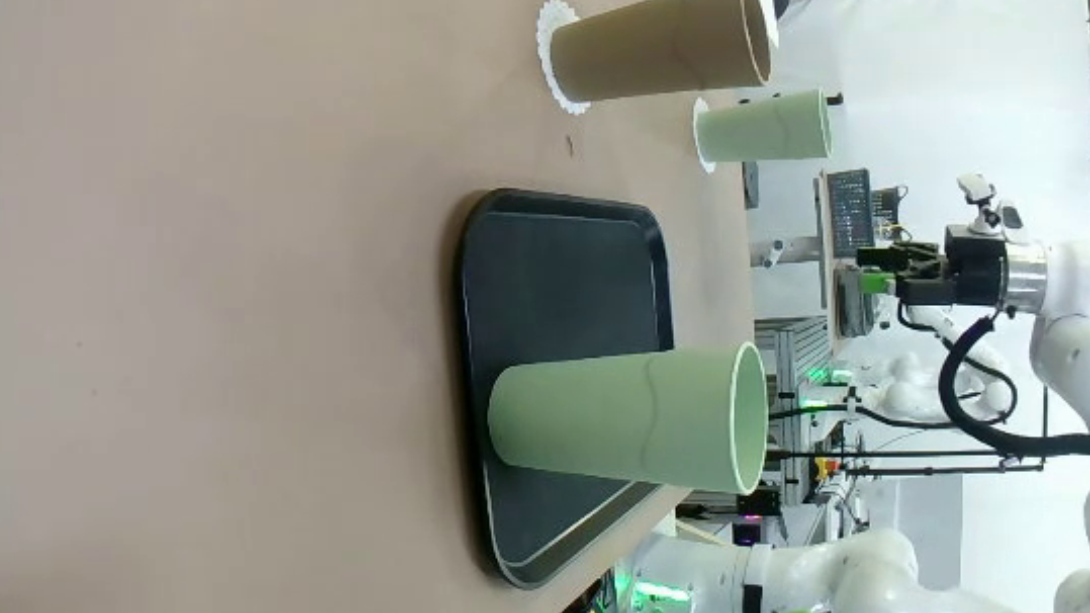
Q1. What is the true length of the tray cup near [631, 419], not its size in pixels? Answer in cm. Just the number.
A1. 17

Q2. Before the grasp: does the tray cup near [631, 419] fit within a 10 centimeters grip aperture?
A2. Yes.

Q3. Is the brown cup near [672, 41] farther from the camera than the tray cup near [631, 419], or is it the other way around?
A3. brown cup

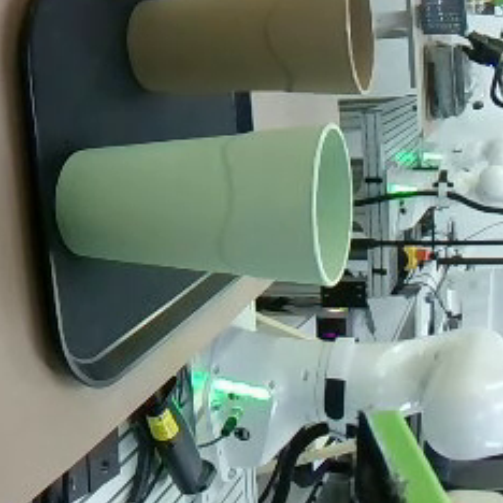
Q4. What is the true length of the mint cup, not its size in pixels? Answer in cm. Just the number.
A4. 17

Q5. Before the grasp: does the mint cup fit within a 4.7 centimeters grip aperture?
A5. No.

